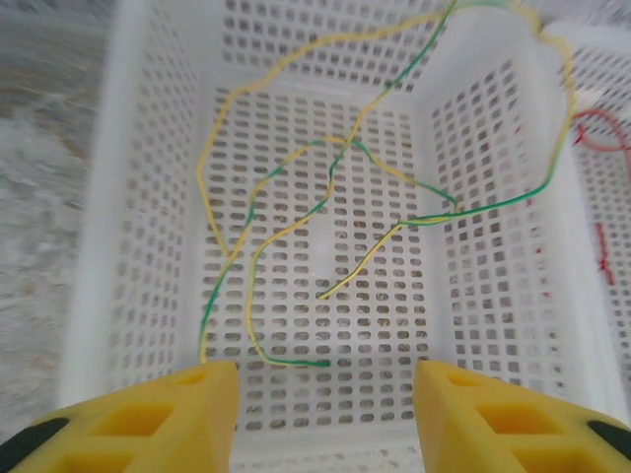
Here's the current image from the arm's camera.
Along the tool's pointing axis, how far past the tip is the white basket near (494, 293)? 5.8in ahead.
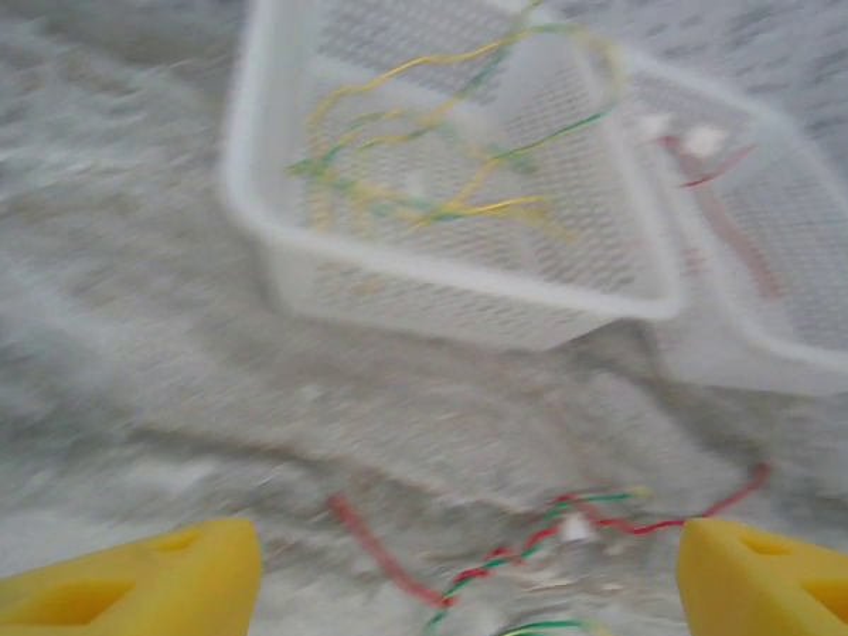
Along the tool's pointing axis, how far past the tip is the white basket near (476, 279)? 7.2in ahead.
